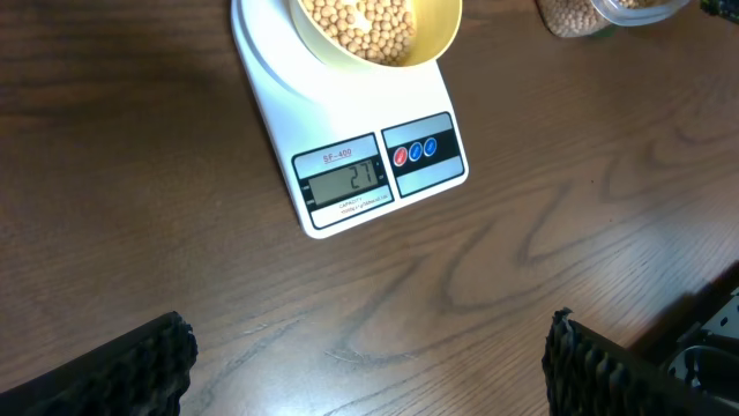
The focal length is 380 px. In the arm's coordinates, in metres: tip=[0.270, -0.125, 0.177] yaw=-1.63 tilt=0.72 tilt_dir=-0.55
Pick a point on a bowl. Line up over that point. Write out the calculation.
Bowl: at (437, 38)
Going straight down, the gripper lands at: (270, 294)
Offset right in the picture ~ 0.094 m
Offset up in the picture ~ 0.176 m
Picture right, in the arm's axes = (cos(yaw), sin(yaw)) = (cos(-1.63), sin(-1.63)) = (-0.059, -0.998)
Picture up, in the arm's axes = (-sin(yaw), cos(yaw)) = (0.998, -0.059)
Move = offset right * picture right + offset up * picture up = 0.094 * (-0.059, -0.998) + 0.176 * (0.998, -0.059) = (0.170, -0.104) m
New position = tip + move = (0.270, -0.125) + (0.170, -0.104) = (0.440, -0.229) m
Length of the move = sqrt(0.170**2 + (-0.104)**2) = 0.199 m
Lined up already (within 0.02 m)? 0.199 >= 0.02, so no
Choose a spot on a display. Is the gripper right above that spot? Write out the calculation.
Display: at (342, 183)
Going straight down, the gripper lands at: (270, 294)
Offset right in the picture ~ 0.045 m
Offset up in the picture ~ 0.080 m
Picture right, in the arm's axes = (cos(yaw), sin(yaw)) = (cos(-1.63), sin(-1.63)) = (-0.059, -0.998)
Picture up, in the arm's axes = (-sin(yaw), cos(yaw)) = (0.998, -0.059)
Move = offset right * picture right + offset up * picture up = 0.045 * (-0.059, -0.998) + 0.080 * (0.998, -0.059) = (0.077, -0.050) m
New position = tip + move = (0.270, -0.125) + (0.077, -0.050) = (0.347, -0.175) m
Length of the move = sqrt(0.077**2 + (-0.050)**2) = 0.092 m
Lined up (within 0.02 m)? 0.092 >= 0.02, so no
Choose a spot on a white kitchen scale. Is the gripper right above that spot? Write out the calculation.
White kitchen scale: at (363, 128)
Going straight down, the gripper lands at: (270, 294)
Offset right in the picture ~ 0.059 m
Offset up in the picture ~ 0.122 m
Picture right, in the arm's axes = (cos(yaw), sin(yaw)) = (cos(-1.63), sin(-1.63)) = (-0.059, -0.998)
Picture up, in the arm's axes = (-sin(yaw), cos(yaw)) = (0.998, -0.059)
Move = offset right * picture right + offset up * picture up = 0.059 * (-0.059, -0.998) + 0.122 * (0.998, -0.059) = (0.118, -0.066) m
New position = tip + move = (0.270, -0.125) + (0.118, -0.066) = (0.388, -0.191) m
Length of the move = sqrt(0.118**2 + (-0.066)**2) = 0.135 m
Lined up (within 0.02 m)? 0.135 >= 0.02, so no
